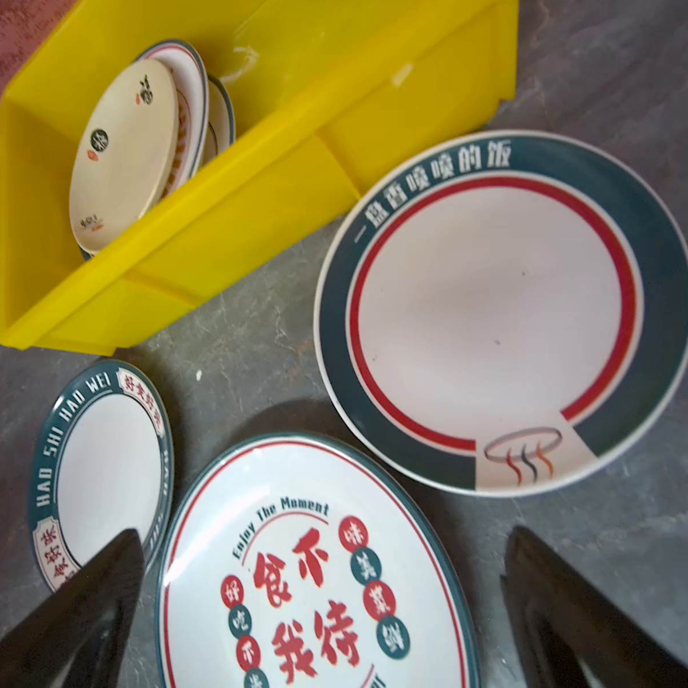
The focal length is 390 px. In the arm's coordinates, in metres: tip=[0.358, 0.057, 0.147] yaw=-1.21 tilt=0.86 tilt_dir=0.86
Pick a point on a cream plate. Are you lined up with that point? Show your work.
Cream plate: at (127, 144)
Spot straight below the gripper: (439, 500)
Error right in the image ≈ -0.232 m
Error up in the image ≈ 0.258 m
Image right, in the arm's axes = (cos(yaw), sin(yaw)) = (cos(-1.21), sin(-1.21)) = (0.353, -0.936)
Image up, in the arm's axes = (-sin(yaw), cos(yaw)) = (0.936, 0.353)
Move = error right × image right + error up × image up = -0.232 × (0.353, -0.936) + 0.258 × (0.936, 0.353) = (0.160, 0.308) m
New position = tip + move = (0.358, 0.057) + (0.160, 0.308) = (0.518, 0.365) m
Distance to move = √(0.160² + 0.308²) = 0.347 m
Lined up (within 0.02 m)? 0.347 ≥ 0.02, so no
